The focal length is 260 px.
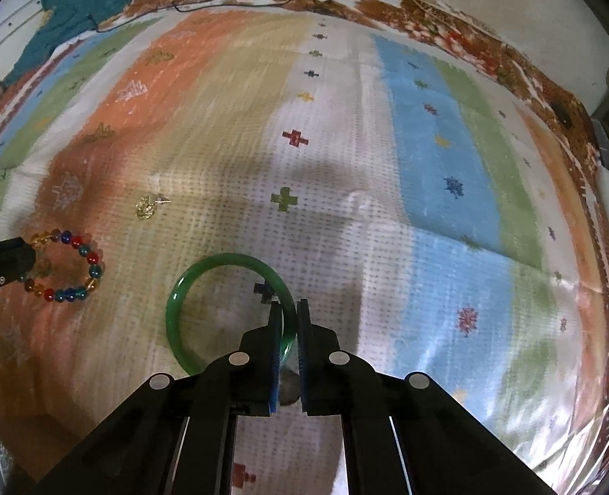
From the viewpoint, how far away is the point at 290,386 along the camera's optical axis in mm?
120

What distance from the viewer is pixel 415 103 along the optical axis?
235 mm

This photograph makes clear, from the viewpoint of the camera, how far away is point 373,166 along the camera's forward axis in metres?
0.18

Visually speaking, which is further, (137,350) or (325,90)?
(325,90)

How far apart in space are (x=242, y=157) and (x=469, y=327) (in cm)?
20.0

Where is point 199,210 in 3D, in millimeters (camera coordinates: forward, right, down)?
(152, -67, -23)

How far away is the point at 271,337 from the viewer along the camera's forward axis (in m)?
0.09

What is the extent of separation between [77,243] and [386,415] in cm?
20.2

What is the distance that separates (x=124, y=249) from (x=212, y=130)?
111 millimetres

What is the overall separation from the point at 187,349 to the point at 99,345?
0.203ft

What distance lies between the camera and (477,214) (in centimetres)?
18.6

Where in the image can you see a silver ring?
(288, 388)

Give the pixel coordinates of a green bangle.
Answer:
[194,287]

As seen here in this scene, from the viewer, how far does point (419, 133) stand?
0.696 feet

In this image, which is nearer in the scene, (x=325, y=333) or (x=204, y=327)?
(x=325, y=333)

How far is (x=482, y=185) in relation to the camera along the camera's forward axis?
0.667 feet

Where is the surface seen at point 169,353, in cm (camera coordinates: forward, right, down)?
(11.9, -7.5, 6.0)

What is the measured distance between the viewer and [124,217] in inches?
5.64

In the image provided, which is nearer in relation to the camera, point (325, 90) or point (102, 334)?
point (102, 334)
